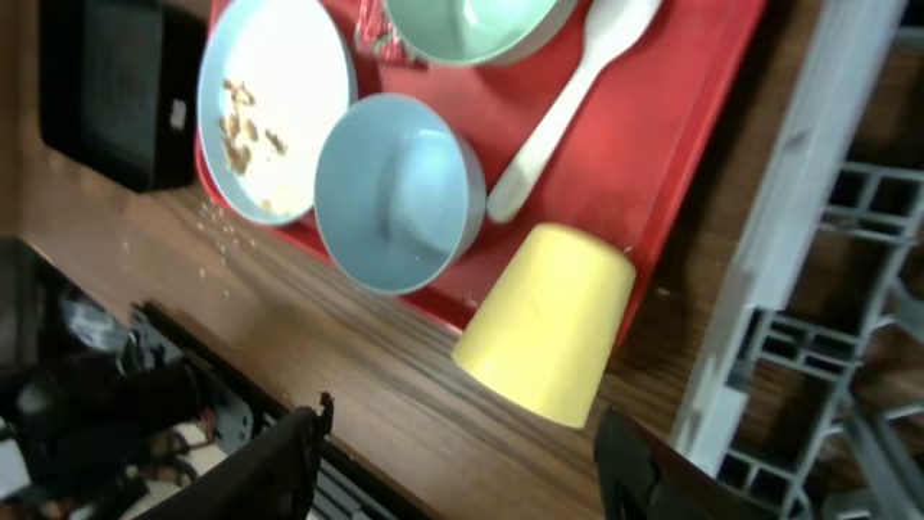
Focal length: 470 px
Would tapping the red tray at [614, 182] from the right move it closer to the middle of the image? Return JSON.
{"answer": "yes"}

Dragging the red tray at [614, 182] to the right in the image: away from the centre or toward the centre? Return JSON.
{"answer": "away from the centre"}

